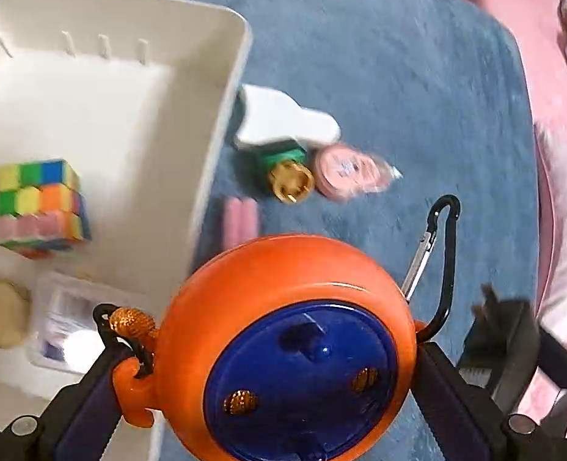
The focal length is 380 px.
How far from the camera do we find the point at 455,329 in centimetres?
32.6

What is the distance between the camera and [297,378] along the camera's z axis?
9.4 cm

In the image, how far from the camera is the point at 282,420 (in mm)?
96

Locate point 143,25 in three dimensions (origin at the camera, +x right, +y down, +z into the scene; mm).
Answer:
(-106, -160, 245)

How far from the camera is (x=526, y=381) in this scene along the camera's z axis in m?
0.126

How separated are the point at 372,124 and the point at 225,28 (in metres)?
0.166

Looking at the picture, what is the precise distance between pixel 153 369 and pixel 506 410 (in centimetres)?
13.2

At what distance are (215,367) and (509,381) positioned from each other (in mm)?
116

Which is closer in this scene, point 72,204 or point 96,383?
point 96,383

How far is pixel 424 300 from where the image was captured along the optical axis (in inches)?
12.67

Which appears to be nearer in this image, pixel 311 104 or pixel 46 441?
pixel 46 441

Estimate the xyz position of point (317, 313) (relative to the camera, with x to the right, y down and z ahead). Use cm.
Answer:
(0.8, 2.0, 9.0)

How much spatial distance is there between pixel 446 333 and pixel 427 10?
0.387 m

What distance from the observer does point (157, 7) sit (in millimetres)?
227

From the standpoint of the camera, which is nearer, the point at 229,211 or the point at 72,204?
the point at 72,204

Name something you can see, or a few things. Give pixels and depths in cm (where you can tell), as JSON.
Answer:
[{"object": "white tray", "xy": [220, 93]}, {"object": "orange-and-blue disc toy", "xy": [290, 359], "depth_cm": 9.2}]

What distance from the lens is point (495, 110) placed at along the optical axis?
1.290ft

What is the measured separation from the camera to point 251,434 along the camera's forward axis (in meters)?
0.094
